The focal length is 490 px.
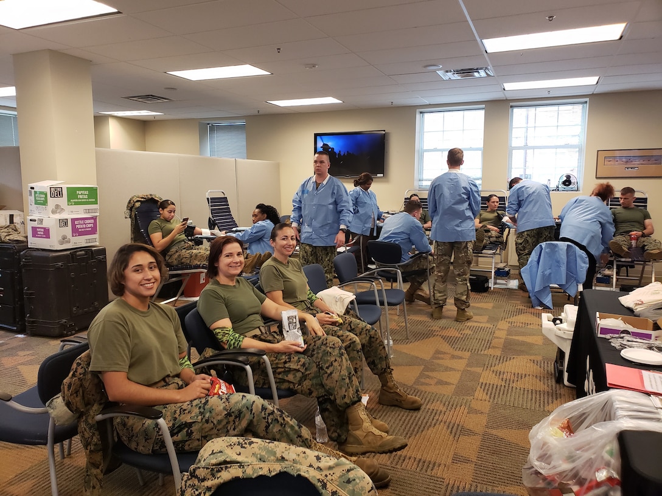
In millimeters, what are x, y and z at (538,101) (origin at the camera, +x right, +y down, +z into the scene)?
(3148, -2232, 7500)

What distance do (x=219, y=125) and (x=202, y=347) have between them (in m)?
8.26

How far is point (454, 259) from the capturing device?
507cm

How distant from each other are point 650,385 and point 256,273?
385cm

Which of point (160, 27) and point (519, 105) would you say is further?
point (519, 105)

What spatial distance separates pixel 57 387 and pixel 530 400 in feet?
8.68

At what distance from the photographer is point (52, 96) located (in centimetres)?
464

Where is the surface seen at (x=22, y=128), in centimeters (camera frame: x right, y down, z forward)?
(-298, -116, 478)

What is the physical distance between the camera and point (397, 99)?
760 centimetres

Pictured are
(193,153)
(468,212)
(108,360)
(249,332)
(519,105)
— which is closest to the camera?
(108,360)

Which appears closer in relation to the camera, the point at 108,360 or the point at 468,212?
the point at 108,360

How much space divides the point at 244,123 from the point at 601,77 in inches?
247

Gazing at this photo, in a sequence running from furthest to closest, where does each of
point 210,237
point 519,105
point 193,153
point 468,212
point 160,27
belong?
1. point 193,153
2. point 519,105
3. point 210,237
4. point 468,212
5. point 160,27

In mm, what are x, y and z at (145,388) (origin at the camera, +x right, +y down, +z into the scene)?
(-678, 512, 1801)

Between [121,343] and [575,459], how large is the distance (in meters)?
1.52

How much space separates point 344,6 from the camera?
3506 millimetres

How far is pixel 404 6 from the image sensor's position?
11.5 ft

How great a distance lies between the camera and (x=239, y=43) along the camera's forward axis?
442cm

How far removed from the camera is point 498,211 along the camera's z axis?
727cm

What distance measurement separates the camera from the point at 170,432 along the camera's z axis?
1.73 metres

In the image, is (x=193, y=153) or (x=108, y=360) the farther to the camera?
(x=193, y=153)

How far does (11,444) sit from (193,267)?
2.58 metres

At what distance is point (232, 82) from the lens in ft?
20.2
